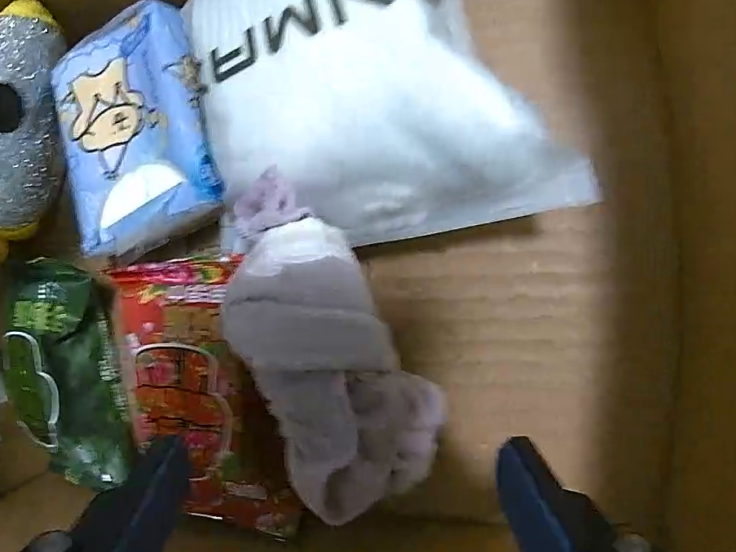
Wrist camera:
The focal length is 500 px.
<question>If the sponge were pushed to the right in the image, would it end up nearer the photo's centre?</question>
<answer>Yes.</answer>
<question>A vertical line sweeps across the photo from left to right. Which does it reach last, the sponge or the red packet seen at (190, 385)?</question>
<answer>The red packet.</answer>
